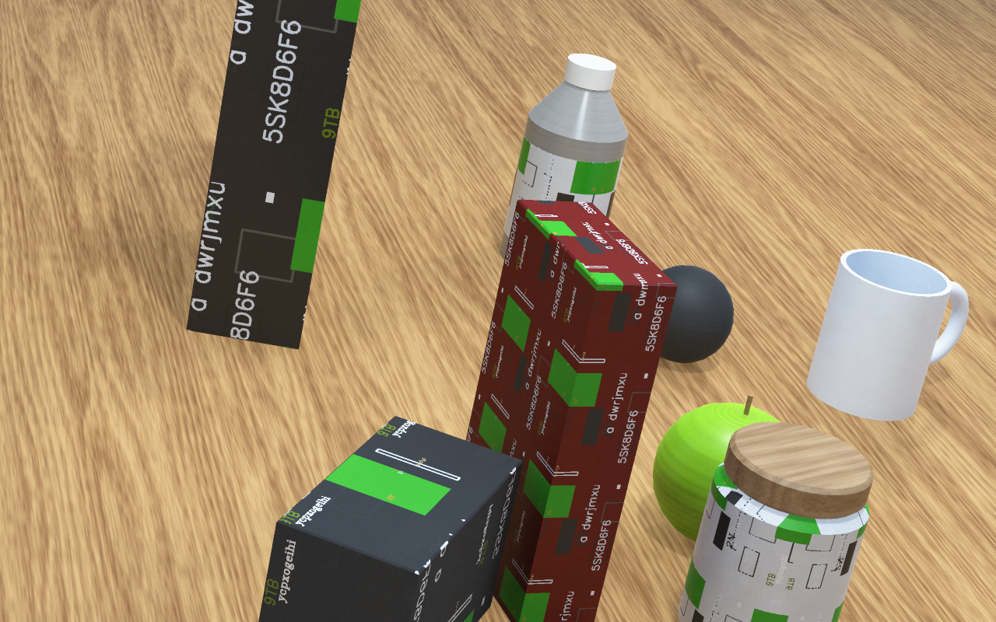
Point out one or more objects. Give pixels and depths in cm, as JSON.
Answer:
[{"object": "bottle", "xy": [572, 142], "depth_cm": 134.3}, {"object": "box", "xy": [567, 398], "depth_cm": 94.4}]

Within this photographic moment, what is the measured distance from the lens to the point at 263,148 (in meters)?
1.164

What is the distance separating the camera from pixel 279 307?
3.936 feet

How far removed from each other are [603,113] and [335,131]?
0.242 meters

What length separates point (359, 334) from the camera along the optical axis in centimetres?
124.4

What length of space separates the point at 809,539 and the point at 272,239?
0.366 metres

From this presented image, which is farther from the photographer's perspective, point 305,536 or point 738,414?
point 738,414

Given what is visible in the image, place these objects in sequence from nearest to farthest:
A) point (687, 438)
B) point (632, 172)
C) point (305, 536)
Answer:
1. point (305, 536)
2. point (687, 438)
3. point (632, 172)

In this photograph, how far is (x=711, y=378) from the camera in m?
1.285

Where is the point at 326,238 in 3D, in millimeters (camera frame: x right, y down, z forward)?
(-105, -45, 1366)

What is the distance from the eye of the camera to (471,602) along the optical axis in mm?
963

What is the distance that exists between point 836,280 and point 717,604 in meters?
0.342

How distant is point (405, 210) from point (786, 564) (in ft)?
1.758

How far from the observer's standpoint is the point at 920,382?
1.283 meters

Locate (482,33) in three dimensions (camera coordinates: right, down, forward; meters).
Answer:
(-0.013, -0.230, 1.846)

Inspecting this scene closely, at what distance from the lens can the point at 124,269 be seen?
1.263 meters

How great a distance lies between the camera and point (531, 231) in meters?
0.979

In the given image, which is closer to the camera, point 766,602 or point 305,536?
point 305,536
